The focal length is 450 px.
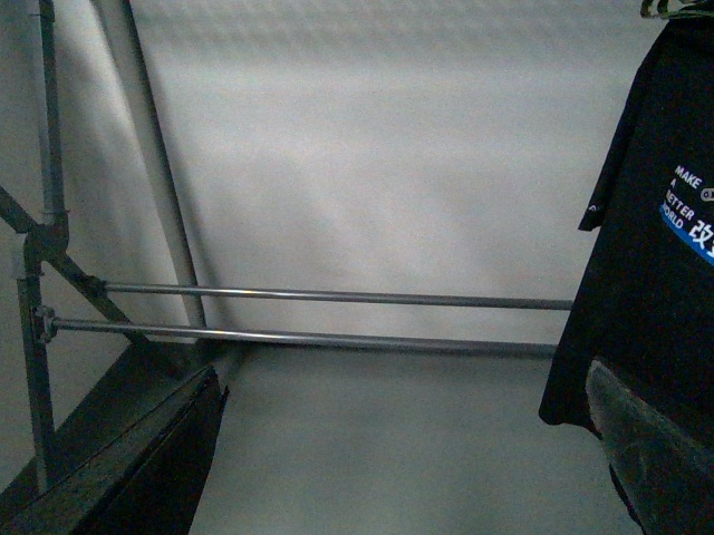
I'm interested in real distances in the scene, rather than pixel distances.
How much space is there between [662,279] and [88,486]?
0.76m

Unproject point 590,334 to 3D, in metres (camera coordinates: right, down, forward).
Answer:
(0.411, 0.109, 0.779)

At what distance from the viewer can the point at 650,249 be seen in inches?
26.09

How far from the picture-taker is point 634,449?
84mm

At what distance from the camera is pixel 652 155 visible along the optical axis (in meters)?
0.63

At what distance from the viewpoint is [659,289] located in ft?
2.13

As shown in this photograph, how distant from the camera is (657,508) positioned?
0.08 meters

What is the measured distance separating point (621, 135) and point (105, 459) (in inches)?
30.13

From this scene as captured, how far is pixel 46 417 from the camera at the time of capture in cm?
106.8

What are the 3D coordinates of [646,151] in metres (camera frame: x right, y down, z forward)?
(0.417, -0.176, 0.635)

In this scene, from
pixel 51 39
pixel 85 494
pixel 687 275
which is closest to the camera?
pixel 85 494

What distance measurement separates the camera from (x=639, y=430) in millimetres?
81

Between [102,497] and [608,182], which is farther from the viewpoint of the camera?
[608,182]

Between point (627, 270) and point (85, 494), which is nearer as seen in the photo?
point (85, 494)

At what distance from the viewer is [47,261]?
1.03 metres

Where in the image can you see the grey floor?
(391, 436)

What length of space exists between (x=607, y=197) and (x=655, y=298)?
0.17 m

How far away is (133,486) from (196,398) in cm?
1.8
